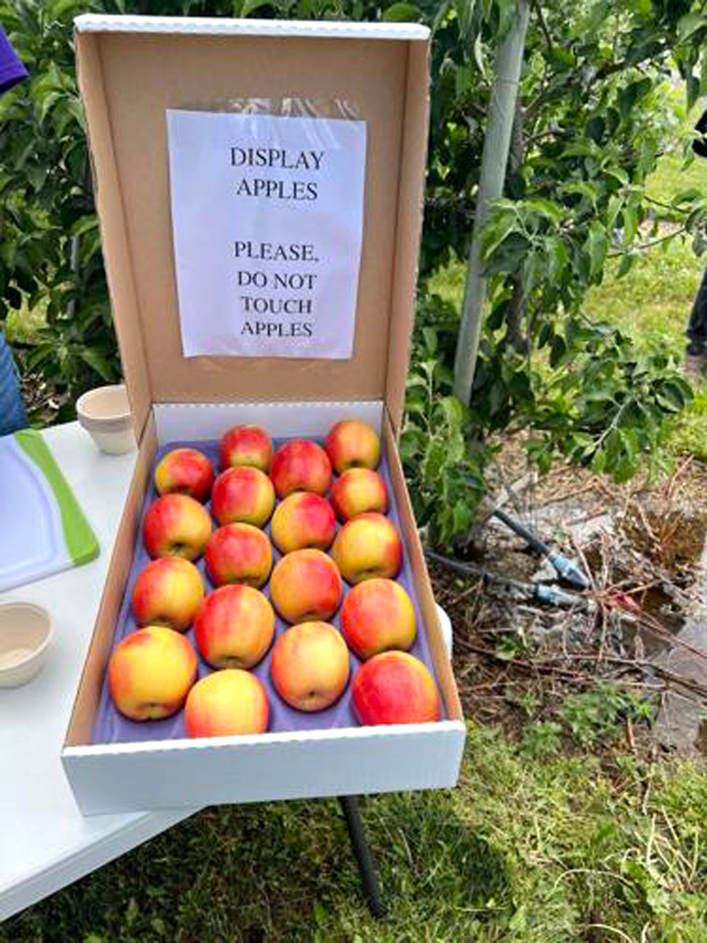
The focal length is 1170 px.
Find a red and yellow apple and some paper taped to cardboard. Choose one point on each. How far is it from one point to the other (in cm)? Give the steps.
Red and yellow apple: at (151, 673), depth ≈ 104.0 cm
Paper taped to cardboard: at (267, 232), depth ≈ 125.0 cm
Difference in the image plane ≈ 44.2 cm
Depth difference = 125.0 − 104.0 = 21.0 cm
Straight-line distance = √(difference in the image plane² + depth difference²) = √(44.2² + 21.0²) = 48.9 cm
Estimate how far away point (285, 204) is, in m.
1.231
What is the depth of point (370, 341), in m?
1.344
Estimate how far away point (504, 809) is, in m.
1.689
